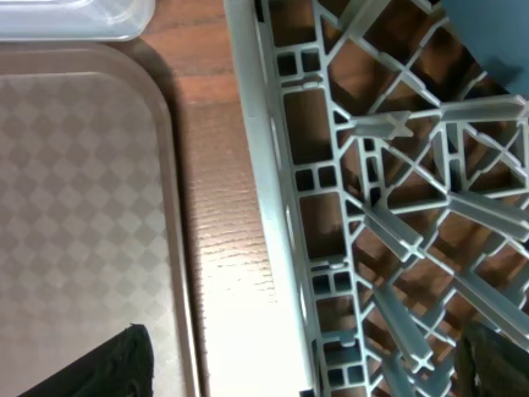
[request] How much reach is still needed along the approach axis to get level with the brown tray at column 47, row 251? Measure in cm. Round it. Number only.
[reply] 15
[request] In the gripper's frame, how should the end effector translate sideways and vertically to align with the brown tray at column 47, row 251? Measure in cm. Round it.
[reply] left 16, down 6
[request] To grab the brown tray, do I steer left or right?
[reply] left
